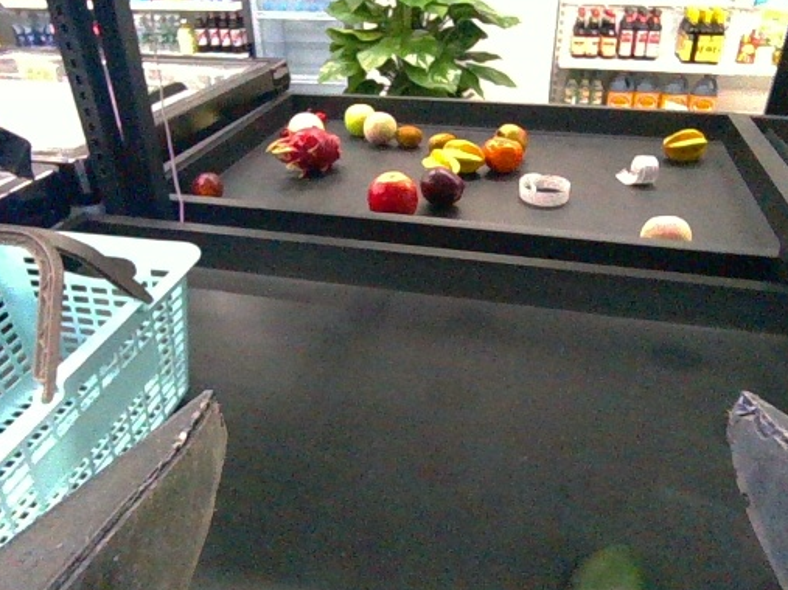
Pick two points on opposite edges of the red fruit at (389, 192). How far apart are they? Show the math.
True size ≈ 8.9 cm
Endpoints: (369, 192), (417, 192)
Apparent size = 417 − 369 = 48 px
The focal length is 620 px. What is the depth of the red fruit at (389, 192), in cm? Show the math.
Depth = focal length × true size ÷ apparent size = 620 × 8.9 ÷ 48 = 115.0 cm
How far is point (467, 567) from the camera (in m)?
0.549
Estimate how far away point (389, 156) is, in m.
1.413
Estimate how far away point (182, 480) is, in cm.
8.4
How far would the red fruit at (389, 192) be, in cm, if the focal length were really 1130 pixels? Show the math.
Depth = focal length × true size ÷ apparent size = 1130 × 8.9 ÷ 48 = 209.5 cm
